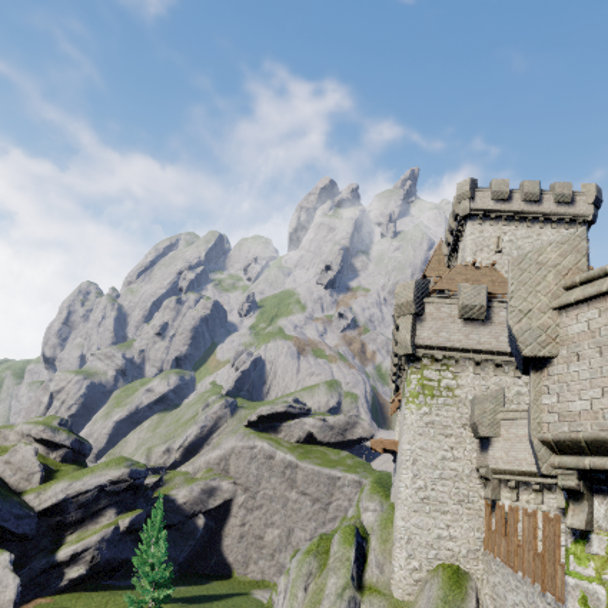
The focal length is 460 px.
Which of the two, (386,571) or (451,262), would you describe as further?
(451,262)

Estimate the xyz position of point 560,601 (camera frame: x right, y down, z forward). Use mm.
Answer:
(6747, 7840, 10830)

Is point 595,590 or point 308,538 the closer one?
point 595,590

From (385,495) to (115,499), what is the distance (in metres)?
29.9

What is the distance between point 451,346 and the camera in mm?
22869

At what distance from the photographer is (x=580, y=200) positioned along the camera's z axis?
37560 mm

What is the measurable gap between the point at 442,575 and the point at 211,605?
3661 centimetres

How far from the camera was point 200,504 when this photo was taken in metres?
59.2

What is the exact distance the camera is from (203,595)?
1911 inches

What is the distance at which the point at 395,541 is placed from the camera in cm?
2070

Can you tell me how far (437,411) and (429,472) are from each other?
9.98ft

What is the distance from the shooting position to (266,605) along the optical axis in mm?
46861

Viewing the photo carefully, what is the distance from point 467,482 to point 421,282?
10.4m

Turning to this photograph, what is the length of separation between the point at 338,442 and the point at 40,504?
125 ft

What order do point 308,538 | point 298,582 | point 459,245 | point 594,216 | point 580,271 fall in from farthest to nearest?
point 308,538 > point 459,245 > point 594,216 > point 298,582 > point 580,271

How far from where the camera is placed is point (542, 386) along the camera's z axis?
7.04 m

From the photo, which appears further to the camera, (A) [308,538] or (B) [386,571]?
(A) [308,538]

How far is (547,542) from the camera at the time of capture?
479 inches

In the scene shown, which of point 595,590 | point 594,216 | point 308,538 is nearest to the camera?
point 595,590

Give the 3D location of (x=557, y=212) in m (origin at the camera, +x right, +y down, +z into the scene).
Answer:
(21.18, -7.48, 37.49)

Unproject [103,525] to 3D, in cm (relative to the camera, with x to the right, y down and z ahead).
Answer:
(-2126, 2390, 4859)

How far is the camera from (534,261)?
7654 millimetres

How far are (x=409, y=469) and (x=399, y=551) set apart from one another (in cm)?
377
